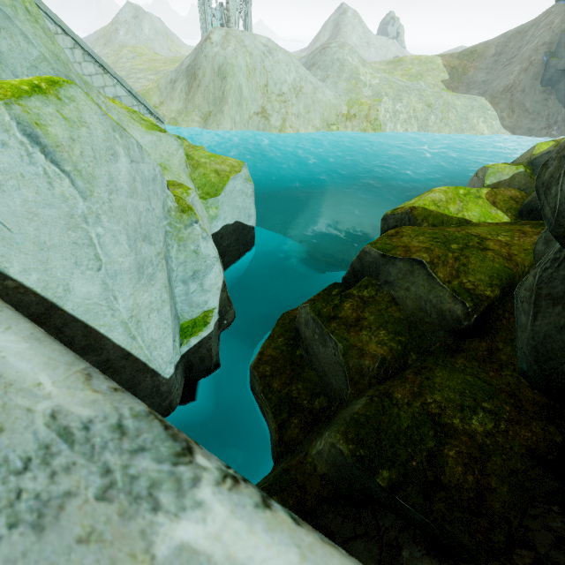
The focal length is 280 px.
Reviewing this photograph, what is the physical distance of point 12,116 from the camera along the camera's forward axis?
338 centimetres

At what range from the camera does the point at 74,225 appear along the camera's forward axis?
4.17 meters

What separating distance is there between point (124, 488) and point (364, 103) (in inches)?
1713

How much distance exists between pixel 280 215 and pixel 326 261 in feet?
34.9

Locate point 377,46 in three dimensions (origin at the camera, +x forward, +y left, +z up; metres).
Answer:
(74.25, -24.94, 62.07)

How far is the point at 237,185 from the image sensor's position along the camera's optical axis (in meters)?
12.4

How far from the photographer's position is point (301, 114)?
1336 inches

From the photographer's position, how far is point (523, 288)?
184 inches

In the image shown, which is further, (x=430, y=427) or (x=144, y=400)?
(x=144, y=400)

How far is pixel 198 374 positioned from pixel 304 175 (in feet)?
92.8

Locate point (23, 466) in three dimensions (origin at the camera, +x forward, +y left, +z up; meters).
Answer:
(0.44, 0.40, -0.29)

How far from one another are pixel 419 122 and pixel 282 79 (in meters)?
18.6

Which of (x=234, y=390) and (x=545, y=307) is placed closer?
(x=545, y=307)

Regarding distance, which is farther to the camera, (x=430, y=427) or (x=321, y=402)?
(x=321, y=402)

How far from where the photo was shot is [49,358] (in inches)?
23.0

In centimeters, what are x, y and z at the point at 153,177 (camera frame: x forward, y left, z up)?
(575, 263, 213)

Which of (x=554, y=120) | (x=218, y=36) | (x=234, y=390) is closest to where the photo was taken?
(x=234, y=390)

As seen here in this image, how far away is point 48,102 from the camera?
3768 millimetres

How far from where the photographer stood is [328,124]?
3484cm

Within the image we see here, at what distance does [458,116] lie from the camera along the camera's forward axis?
37531 millimetres

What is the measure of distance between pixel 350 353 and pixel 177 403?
15.2ft

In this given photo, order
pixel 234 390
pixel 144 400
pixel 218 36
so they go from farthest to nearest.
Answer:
pixel 218 36 > pixel 234 390 > pixel 144 400

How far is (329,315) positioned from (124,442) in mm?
7455
